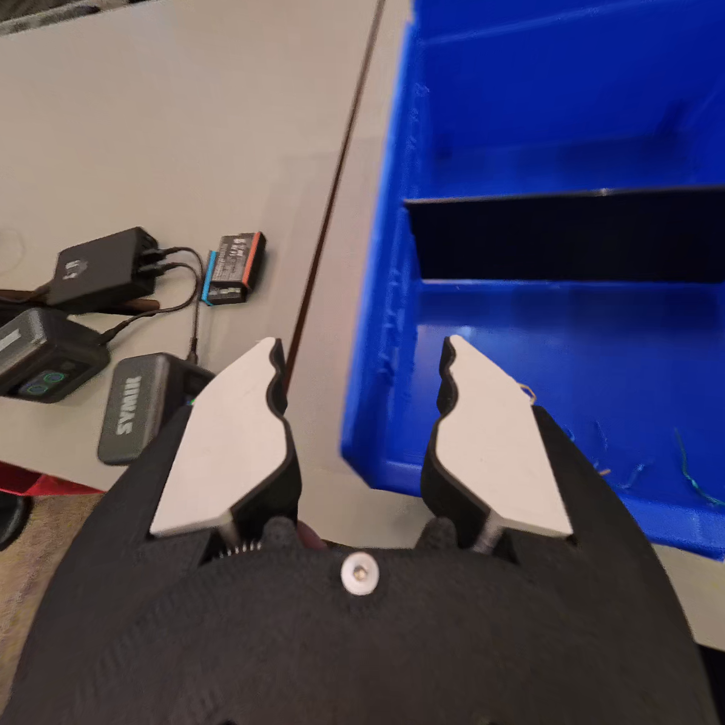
The spot at x=284, y=227 from the spot at x=705, y=408, distance, in millimeters?
Answer: ~342mm
Tell me how far into the scene the spot at x=476, y=102 sits, measured from the camera. Report lengths in millimeters.
Answer: ~231mm
Judging by depth only, is the spot at x=590, y=289 nearer to the viewer than the spot at x=403, y=171? Return a boolean.
Answer: false
Does the spot at x=284, y=227 appear deeper in the image than the spot at x=705, y=408? Return a boolean.
Answer: true
